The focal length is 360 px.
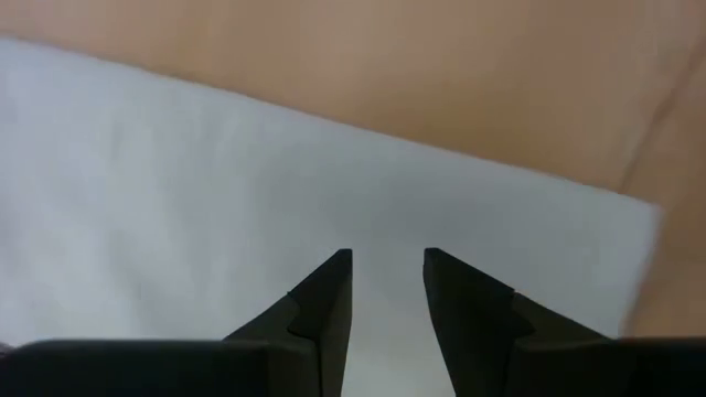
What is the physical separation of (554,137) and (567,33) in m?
0.030

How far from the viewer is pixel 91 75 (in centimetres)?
11.6

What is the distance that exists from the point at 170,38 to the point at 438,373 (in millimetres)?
147

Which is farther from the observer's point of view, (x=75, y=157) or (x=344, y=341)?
(x=75, y=157)

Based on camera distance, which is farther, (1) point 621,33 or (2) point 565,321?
(1) point 621,33

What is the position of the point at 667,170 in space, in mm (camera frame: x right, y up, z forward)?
(96, 10, 109)

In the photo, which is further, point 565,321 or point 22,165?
point 22,165

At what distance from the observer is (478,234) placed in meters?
0.115

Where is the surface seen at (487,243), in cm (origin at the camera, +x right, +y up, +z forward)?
(4.2, -1.3, 11.6)

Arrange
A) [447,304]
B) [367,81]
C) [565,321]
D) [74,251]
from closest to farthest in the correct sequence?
[565,321], [447,304], [367,81], [74,251]

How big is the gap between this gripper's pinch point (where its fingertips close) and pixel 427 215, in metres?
0.020

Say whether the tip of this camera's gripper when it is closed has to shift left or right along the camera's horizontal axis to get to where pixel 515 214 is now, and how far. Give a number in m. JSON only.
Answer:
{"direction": "right", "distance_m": 0.040}

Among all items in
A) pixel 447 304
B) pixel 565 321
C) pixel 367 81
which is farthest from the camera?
pixel 367 81

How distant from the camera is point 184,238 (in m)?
0.126

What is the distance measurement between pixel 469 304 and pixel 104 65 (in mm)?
131

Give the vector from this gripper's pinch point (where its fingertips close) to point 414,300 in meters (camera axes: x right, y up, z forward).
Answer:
(0.010, -0.015, 0.013)

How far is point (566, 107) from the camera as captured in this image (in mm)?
107

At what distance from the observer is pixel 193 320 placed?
13.3 centimetres

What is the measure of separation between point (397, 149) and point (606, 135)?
6.4cm

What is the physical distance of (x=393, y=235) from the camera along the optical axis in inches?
4.60

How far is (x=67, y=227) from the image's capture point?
0.130 metres

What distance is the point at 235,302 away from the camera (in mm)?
129

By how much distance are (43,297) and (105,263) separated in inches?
1.30

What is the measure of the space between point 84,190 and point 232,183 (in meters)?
0.055

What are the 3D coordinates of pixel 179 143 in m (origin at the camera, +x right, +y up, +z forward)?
(-0.059, 0.019, 0.118)

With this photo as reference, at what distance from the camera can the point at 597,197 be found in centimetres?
11.1

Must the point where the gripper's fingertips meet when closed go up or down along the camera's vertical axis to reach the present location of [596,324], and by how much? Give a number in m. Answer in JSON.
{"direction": "down", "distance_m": 0.023}
